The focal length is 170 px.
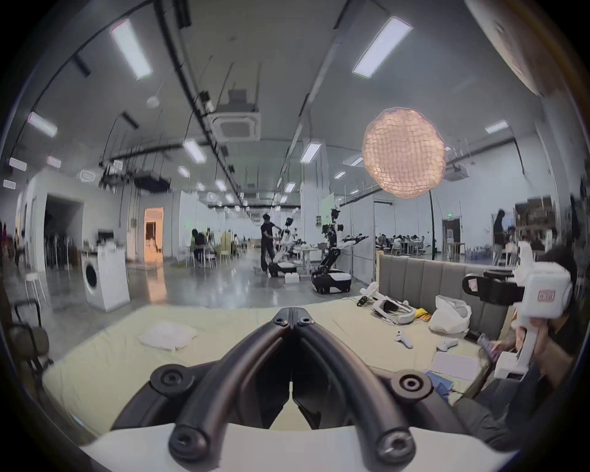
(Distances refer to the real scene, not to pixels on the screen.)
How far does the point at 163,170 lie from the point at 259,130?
556.0 centimetres

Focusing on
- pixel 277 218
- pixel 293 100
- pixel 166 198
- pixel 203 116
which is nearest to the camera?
pixel 203 116

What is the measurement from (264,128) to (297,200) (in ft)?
12.164

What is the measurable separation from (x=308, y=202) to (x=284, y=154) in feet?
8.695

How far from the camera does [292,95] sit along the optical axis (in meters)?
4.003

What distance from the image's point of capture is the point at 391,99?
3.565 metres

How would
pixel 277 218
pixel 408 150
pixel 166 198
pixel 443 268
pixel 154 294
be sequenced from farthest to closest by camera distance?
pixel 277 218
pixel 166 198
pixel 154 294
pixel 408 150
pixel 443 268

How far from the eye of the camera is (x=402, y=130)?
3.652ft

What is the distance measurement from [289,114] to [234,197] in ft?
14.812

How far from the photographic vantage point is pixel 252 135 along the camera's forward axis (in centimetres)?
331.0

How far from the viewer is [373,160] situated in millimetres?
1504

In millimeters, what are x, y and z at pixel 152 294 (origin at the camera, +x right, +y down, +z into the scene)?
(-2631, 1057, 2376)

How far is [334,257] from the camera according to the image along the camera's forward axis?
10.175 ft

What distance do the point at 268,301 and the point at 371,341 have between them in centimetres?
214.6

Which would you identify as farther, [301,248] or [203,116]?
[301,248]

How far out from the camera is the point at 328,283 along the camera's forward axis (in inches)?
113.19

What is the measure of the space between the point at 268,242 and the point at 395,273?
3.826m

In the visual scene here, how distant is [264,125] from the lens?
5.448 metres

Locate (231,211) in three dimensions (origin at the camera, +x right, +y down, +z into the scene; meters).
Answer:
(-2.890, -1.129, 7.440)

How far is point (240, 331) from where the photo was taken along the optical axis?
0.830m

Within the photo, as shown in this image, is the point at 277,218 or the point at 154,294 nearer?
the point at 154,294

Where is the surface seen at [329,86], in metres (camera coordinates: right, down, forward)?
(0.932, -4.127, 3.558)

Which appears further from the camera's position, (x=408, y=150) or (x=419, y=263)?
(x=408, y=150)
